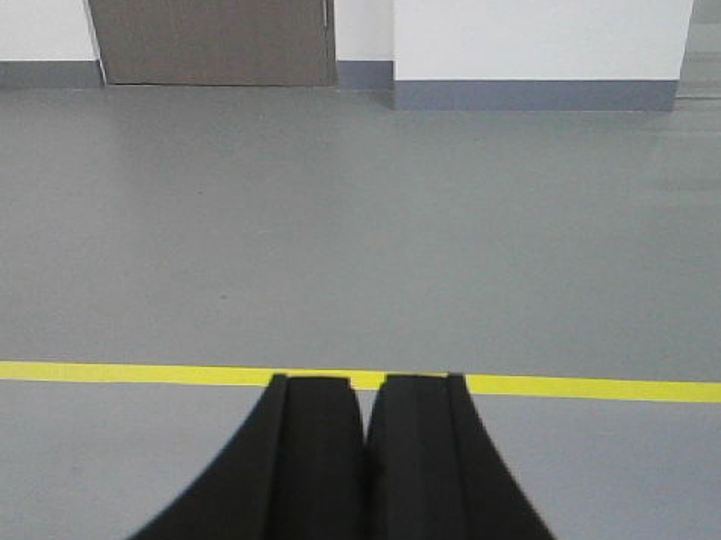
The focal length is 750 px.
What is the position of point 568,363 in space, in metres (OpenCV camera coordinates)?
(0.404, 0.181, 1.465)

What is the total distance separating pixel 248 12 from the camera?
2713 millimetres

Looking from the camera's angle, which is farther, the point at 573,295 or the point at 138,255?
the point at 138,255

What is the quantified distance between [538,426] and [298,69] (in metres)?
1.885

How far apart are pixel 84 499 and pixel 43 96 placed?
207.2 cm

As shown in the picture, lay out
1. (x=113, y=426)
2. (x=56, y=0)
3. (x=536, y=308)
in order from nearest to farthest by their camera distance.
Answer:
1. (x=113, y=426)
2. (x=536, y=308)
3. (x=56, y=0)

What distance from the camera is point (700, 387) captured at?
139.0 cm

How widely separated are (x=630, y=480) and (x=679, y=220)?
901 millimetres

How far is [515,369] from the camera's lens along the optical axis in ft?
4.772

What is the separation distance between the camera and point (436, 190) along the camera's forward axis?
2.090m

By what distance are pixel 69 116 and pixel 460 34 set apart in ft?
4.625

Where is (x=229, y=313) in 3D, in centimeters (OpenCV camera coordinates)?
(-28.6, 9.4, 165.0)

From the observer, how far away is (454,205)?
2008 millimetres

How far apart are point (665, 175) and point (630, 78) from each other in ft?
1.682

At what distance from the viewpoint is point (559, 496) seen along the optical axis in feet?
3.933

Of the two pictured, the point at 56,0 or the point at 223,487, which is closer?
the point at 223,487

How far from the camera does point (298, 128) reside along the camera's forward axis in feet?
8.220

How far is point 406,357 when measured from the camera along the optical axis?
4.920 ft

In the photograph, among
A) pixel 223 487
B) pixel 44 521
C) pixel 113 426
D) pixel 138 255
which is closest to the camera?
pixel 223 487

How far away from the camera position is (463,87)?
2.536 metres

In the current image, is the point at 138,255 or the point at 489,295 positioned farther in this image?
the point at 138,255

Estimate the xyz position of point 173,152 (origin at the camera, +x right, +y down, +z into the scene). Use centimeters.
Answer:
(-59.4, -37.5, 238.0)

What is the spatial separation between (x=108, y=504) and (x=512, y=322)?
0.841m
